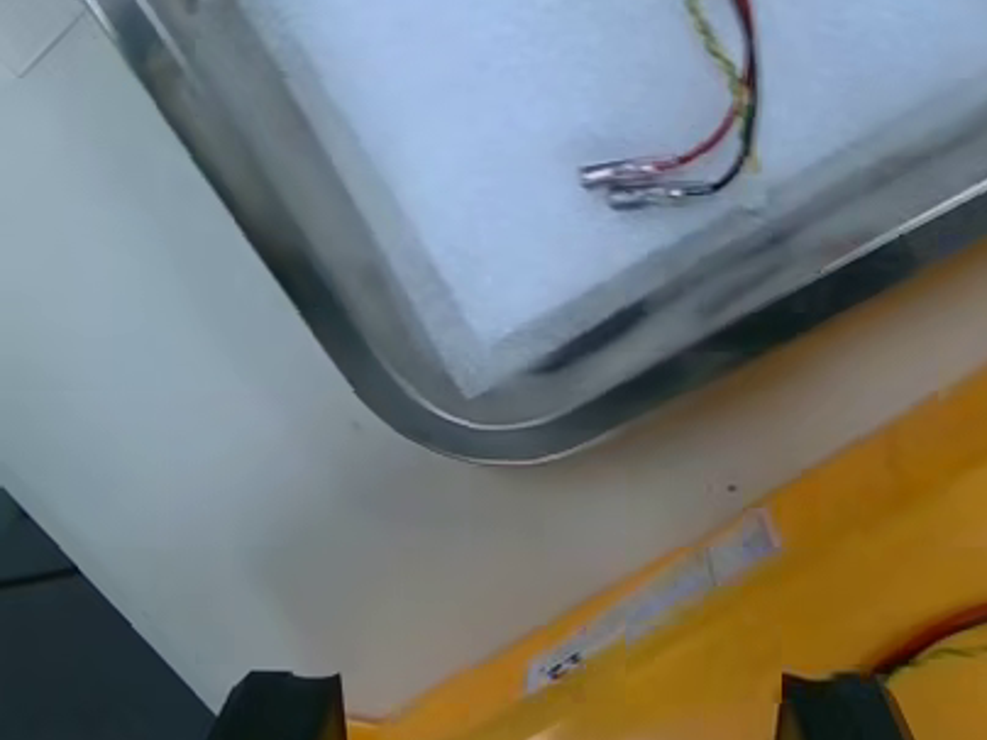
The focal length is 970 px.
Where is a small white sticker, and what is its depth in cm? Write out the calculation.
Position in the image: (751, 540)
Edges: (527, 690), (771, 528)
Span in pixels = sqrt((771 - 527)**2 + (690 - 528)**2) = 293 px
Actual span ~ 6.7 cm
Depth = focal length * actual span / span in pixels = 970 * 6.7 / 293 = 22.2 cm
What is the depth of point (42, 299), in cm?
25.9
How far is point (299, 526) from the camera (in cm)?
26.7
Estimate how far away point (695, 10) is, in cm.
20.9
